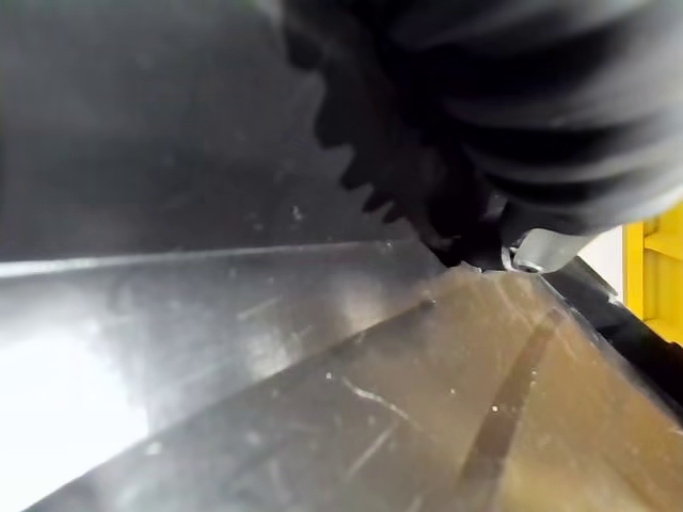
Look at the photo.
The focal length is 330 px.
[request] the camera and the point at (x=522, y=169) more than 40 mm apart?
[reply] yes
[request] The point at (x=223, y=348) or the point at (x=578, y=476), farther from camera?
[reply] point at (x=578, y=476)
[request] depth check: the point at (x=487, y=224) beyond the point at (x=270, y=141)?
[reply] yes
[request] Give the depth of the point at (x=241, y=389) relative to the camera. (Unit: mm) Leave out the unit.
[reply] 63
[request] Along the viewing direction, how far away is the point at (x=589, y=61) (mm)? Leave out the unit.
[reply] 55
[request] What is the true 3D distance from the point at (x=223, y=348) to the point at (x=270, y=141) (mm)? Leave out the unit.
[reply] 42
